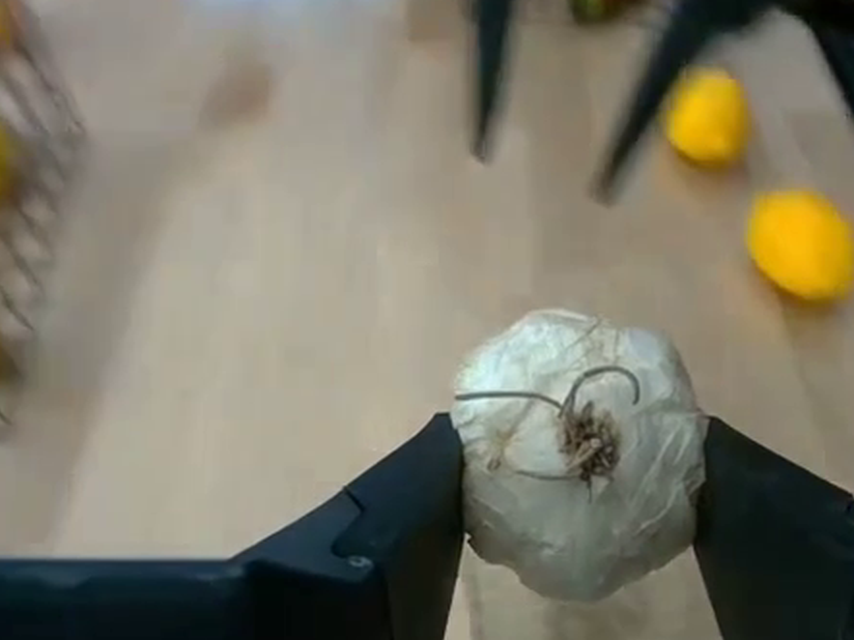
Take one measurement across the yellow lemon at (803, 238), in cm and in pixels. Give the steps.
True span ≈ 6.2 cm
Edge pixels: (803, 190), (803, 298)
Span in pixels = 298 − 190 = 108 px
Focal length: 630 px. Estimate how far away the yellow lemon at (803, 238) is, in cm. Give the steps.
Depth = focal length × true span ÷ span in pixels = 630 × 6.2 ÷ 108 = 36.2 cm
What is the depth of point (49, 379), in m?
0.34
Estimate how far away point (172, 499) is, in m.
0.30
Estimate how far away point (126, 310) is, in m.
0.36
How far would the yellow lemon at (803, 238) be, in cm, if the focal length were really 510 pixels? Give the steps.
Depth = focal length × true span ÷ span in pixels = 510 × 6.2 ÷ 108 = 29.3 cm
